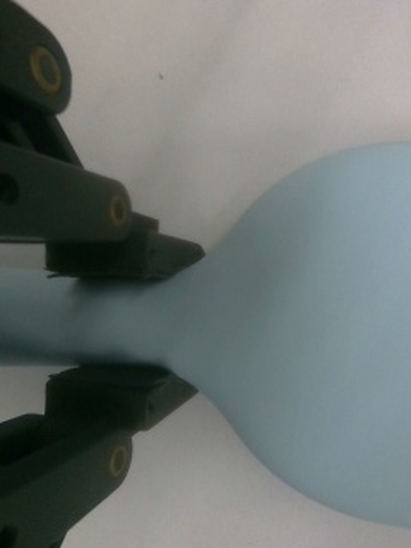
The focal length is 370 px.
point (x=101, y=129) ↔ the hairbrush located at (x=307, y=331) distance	93 mm
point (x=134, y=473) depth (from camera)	114 mm
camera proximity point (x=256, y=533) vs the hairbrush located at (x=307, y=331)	the hairbrush located at (x=307, y=331)
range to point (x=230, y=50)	114 mm
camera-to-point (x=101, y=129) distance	120 mm
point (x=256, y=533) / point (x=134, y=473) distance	40 mm
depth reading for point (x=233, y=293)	75 mm
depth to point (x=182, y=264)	86 mm
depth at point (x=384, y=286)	64 mm
